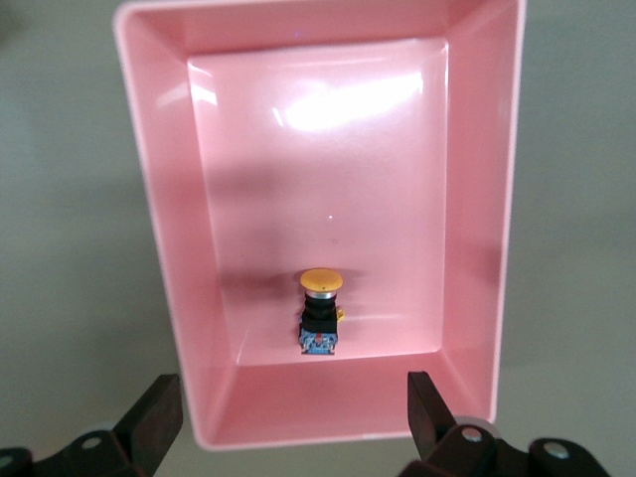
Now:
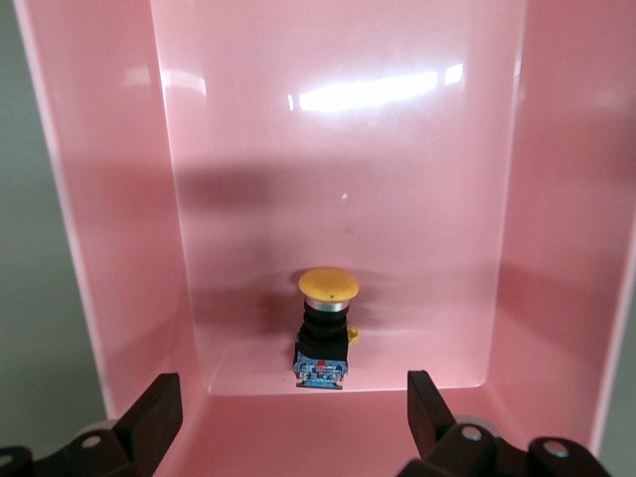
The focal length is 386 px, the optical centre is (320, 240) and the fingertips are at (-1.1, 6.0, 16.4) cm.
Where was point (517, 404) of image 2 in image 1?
[460, 362]
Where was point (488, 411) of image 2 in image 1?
[443, 371]
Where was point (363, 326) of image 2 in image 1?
[347, 308]
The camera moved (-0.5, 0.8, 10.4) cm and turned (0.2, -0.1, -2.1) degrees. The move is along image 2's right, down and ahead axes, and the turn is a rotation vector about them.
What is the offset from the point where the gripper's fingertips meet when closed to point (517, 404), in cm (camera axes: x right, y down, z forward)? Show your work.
Same point in image 1: (460, 362)
Lens distortion: small
With the camera's turn undone = (460, 362) rotated by (-0.2, 0.1, 2.1) degrees = (456, 369)
Disparity in x = 456 - 517 = -61 px
Pixels from centre = 456 - 320 = 136 px
Depth = (focal length × move right - pixels from centre × move ahead) / disparity = (386 × (-0.5) - 136 × 10.4) / (-61) = (-193 - 1414.4) / (-61) = -1607.4 / (-61) = 26.4 cm
Right of the camera ≈ 13.7 cm
Down from the camera ≈ 11.4 cm
Offset = (right, down, depth) - fingertips = (13.7, 11.4, 26.4) - (-1.1, 6.0, 16.4) = (14.8, 5.4, 10.0) cm
If I closed now, would that point be between the fingertips? no
